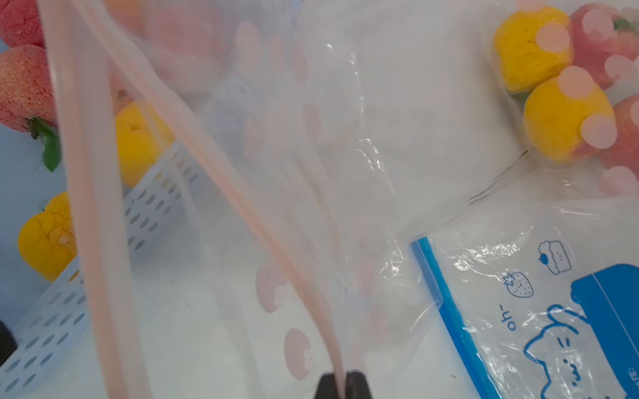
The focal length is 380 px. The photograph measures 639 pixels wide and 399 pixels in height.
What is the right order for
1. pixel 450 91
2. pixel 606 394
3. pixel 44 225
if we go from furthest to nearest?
pixel 450 91 > pixel 606 394 > pixel 44 225

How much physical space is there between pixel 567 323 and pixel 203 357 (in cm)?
27.9

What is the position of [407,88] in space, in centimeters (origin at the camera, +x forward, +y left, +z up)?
(34.8, -8.2, 9.7)

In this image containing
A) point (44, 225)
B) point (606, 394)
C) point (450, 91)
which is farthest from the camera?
point (450, 91)

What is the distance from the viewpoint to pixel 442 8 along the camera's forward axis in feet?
1.217

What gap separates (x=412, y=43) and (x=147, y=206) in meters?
0.269

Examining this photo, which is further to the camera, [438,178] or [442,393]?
[438,178]

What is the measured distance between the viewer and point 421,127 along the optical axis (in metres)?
0.337

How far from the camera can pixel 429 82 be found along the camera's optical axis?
0.349 m

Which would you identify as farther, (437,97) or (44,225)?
(437,97)

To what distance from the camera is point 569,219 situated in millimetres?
314

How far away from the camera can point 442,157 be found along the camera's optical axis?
330 millimetres

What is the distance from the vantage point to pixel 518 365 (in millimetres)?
286

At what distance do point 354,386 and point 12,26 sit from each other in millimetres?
375

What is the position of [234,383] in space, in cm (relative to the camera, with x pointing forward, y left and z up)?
(28.8, 6.1, -12.3)

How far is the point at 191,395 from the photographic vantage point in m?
0.286

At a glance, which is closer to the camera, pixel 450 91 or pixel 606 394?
pixel 606 394

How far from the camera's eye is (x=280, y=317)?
0.298m

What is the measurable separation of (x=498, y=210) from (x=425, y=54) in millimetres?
153

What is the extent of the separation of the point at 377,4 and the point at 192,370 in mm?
343

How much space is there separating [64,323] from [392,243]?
23.5 centimetres

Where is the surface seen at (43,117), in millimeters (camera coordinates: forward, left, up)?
(305, 212, 60)

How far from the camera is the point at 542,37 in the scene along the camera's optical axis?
11.26 inches
